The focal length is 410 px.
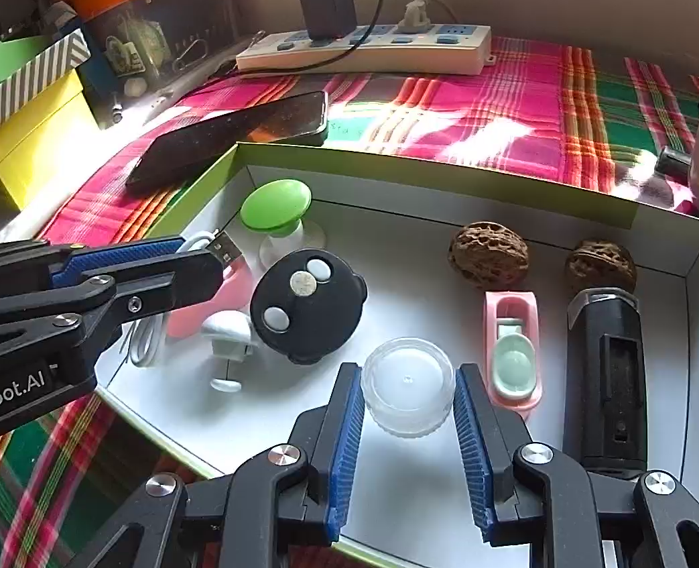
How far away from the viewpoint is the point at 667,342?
127mm

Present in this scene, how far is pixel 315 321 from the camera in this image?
0.509 feet

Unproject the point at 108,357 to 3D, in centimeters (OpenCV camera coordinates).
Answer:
(-11.7, 3.5, 17.3)

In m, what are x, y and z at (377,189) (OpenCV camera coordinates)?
(0.013, -0.045, 0.194)

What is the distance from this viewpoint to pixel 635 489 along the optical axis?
0.200 ft

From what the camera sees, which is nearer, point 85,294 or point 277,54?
point 85,294

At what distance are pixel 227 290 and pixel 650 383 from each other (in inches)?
6.88

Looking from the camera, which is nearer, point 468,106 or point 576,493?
point 576,493

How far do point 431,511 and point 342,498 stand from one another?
0.05 metres

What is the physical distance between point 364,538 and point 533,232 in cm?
14.1

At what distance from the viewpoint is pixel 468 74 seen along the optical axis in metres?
0.30

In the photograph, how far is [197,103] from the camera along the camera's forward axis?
382 mm

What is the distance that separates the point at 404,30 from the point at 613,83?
19.5 centimetres

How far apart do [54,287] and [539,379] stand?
0.17 meters

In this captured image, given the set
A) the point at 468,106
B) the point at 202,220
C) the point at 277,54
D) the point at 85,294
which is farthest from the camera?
the point at 277,54

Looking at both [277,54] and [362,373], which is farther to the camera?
[277,54]

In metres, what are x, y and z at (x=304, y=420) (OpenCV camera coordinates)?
(-0.011, 0.033, 0.097)

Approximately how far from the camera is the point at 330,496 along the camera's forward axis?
0.242 ft

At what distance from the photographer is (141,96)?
453mm

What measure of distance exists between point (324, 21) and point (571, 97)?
0.777 ft

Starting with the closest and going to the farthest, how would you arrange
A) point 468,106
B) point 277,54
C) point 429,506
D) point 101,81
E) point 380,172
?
point 429,506, point 380,172, point 468,106, point 277,54, point 101,81

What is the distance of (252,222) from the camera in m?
0.17

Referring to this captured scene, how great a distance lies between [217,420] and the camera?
153 mm
